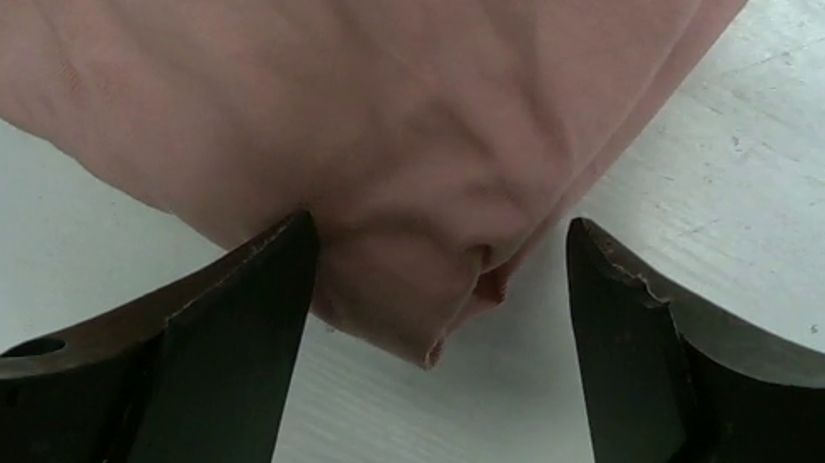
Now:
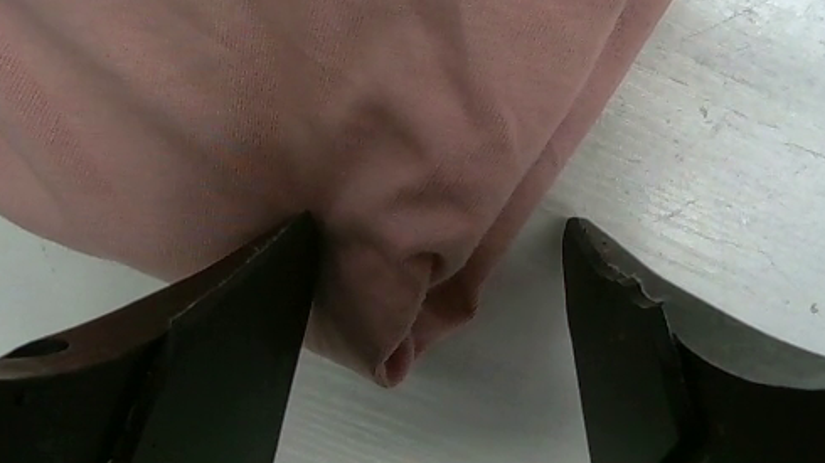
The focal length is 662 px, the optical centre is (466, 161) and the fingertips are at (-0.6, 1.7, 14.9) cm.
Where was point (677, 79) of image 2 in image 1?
[714, 109]
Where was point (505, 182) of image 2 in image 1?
[559, 185]
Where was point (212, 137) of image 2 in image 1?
[273, 113]
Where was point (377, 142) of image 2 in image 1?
[439, 140]
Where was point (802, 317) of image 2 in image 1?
[803, 335]
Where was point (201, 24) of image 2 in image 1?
[283, 9]
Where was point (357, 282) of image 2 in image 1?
[401, 269]
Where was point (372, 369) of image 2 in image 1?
[420, 354]
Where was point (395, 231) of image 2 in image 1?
[454, 222]
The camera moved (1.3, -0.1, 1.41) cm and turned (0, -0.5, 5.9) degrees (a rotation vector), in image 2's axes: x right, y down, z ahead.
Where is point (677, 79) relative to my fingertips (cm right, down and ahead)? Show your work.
In image 1: (714, 109)
Lens distortion: small
With the camera's turn undone = (714, 109) rotated by (0, 0.5, -5.9) degrees = (714, 83)
Disparity in x = 714 - 677 = 37 px
Pixels from centre = 714 - 466 = 248 px
Depth = (focal length * move right - pixels from centre * move ahead) / disparity = (662 * 1.3 - 248 * 1.41) / 37 = (860.6 - 349.68) / 37 = 510.92 / 37 = 13.8 cm
Right of the camera = (x - centre x) * depth / focal length = (677 - 466) * 13.8 / 662 = 4.4 cm
Down from the camera = (y - centre y) * depth / focal length = (79 - 161) * 13.8 / 662 = -1.7 cm
Offset = (right, down, depth) - fingertips = (4.4, -1.7, 13.8) - (-0.6, 1.7, 14.9) = (5.0, -3.4, -1.1) cm
If I closed now, would that point be between the fingertips? no
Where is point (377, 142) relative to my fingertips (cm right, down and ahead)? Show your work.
In image 1: (439, 140)
Lens distortion: small
With the camera's turn undone = (439, 140) rotated by (0, 0.5, -5.9) degrees = (443, 143)
Disparity in x = 443 - 377 = 66 px
Pixels from centre = 443 - 466 = -23 px
Depth = (focal length * move right - pixels from centre * move ahead) / disparity = (662 * 1.3 - (-23) * 1.41) / 66 = (860.6 - (-32.43)) / 66 = 893.03 / 66 = 13.5 cm
Right of the camera = (x - centre x) * depth / focal length = (377 - 466) * 13.5 / 662 = -1.8 cm
Down from the camera = (y - centre y) * depth / focal length = (142 - 161) * 13.5 / 662 = -0.4 cm
Offset = (right, down, depth) - fingertips = (-1.8, -0.4, 13.5) - (-0.6, 1.7, 14.9) = (-1.2, -2.1, -1.4) cm
If I closed now, would that point be between the fingertips? no
